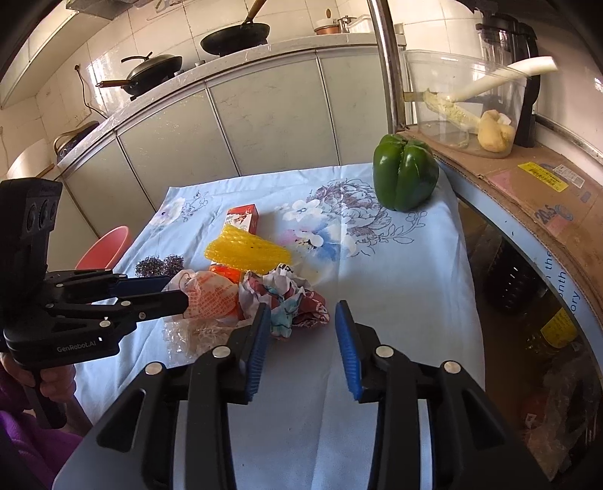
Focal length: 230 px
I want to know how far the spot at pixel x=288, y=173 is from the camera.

14.4 in

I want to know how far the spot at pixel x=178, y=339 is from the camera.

6.3 in

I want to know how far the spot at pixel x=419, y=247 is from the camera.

8.6 in

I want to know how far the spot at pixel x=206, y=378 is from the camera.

2.4 in

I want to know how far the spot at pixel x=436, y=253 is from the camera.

8.1 in

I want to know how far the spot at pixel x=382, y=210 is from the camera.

10.8 in

